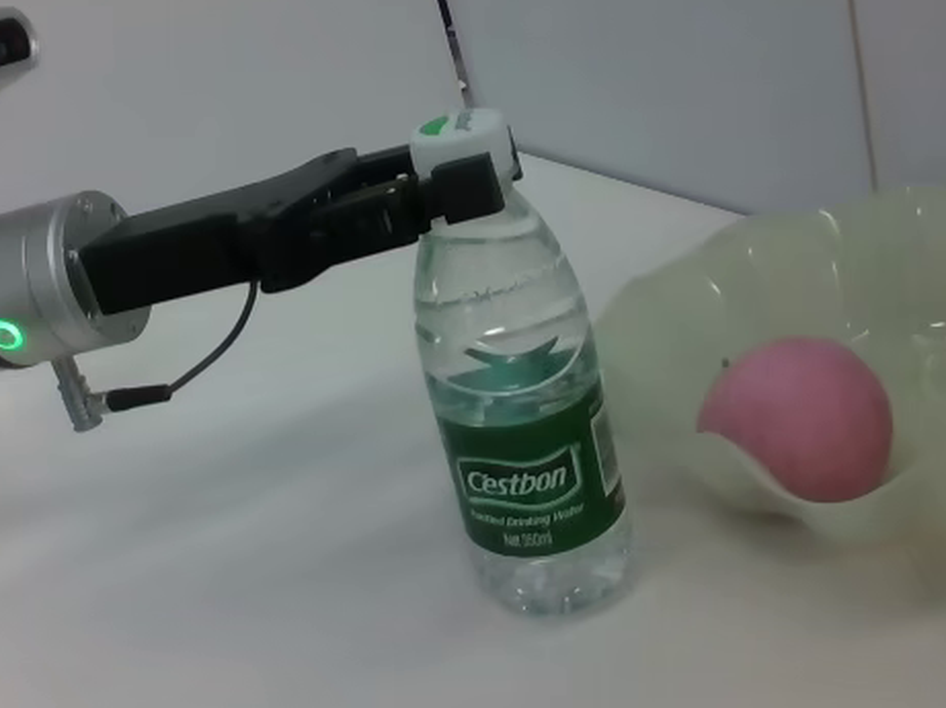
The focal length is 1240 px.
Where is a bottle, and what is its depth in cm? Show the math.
Pixel: (520, 423)
Endpoints: (434, 406), (601, 369)
Size in the image = √((601 - 434)² + (406 - 369)²) = 171 px
Real size ≈ 5.6 cm
Depth = focal length × real size / size in the image = 1240 × 5.6 / 171 = 40.6 cm
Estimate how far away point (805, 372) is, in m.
0.434
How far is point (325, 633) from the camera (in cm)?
47.3
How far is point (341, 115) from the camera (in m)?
0.907
